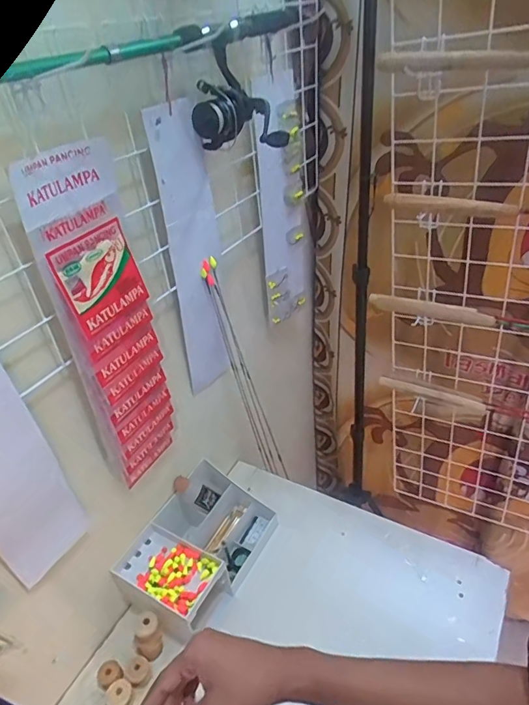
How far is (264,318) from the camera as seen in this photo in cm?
91.3

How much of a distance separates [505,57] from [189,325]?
0.500 m

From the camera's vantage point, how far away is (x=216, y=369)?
0.757 metres

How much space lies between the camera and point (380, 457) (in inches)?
48.41

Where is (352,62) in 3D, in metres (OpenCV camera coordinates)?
(0.144, -0.472, 0.758)

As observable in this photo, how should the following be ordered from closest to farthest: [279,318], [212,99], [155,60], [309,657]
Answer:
[309,657], [155,60], [212,99], [279,318]

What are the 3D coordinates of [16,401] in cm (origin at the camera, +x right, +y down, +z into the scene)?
(-23.9, 4.7, 44.9)

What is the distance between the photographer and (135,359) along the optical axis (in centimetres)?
56.8

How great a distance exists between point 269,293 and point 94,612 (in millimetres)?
586

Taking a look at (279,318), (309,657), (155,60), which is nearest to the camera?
(309,657)

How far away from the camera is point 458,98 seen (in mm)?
603

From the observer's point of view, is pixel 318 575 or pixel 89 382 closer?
pixel 89 382

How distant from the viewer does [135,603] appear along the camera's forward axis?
712mm

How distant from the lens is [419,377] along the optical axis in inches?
34.69

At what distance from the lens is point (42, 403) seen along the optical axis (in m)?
0.538

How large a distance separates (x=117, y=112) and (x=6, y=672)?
2.315 ft

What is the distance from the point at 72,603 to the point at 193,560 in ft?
0.609

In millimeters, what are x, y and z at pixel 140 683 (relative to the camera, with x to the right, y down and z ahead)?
(-166, 443, 624)

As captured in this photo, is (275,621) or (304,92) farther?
(304,92)

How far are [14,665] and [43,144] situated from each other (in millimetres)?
646

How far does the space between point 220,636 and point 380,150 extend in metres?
0.780

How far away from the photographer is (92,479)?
0.607m
